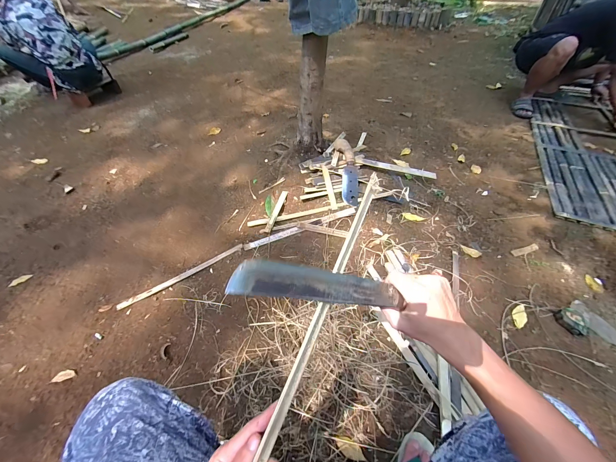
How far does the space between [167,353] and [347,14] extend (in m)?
1.229

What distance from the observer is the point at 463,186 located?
138.6 centimetres

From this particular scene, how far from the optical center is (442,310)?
33.1 cm

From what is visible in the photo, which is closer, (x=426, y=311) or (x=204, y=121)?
(x=426, y=311)

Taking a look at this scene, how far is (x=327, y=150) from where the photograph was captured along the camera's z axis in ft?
4.290

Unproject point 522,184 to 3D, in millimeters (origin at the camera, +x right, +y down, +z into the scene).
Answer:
(1180, -258, 1438)

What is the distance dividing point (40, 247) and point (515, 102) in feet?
10.074

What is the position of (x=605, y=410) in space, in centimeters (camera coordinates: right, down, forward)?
(81.9, 49.3, 71.9)

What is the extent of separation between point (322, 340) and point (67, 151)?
1958 millimetres

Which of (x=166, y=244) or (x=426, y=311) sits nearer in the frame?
(x=426, y=311)

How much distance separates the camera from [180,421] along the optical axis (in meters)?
0.425

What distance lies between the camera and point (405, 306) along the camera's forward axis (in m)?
0.340

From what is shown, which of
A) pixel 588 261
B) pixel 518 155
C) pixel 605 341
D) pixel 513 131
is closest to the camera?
pixel 605 341

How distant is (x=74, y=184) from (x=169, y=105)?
110.8 cm

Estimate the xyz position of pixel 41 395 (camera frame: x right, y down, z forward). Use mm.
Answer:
(-764, 470, 750)

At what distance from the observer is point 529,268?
104.7cm

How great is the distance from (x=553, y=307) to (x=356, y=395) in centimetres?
76.6

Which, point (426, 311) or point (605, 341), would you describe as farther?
point (605, 341)

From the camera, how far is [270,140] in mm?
1621

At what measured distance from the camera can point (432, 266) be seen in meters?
1.023

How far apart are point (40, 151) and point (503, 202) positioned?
2701mm

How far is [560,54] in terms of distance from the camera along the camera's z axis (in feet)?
5.747

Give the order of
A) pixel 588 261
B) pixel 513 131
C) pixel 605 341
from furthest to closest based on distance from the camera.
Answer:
pixel 513 131 → pixel 588 261 → pixel 605 341
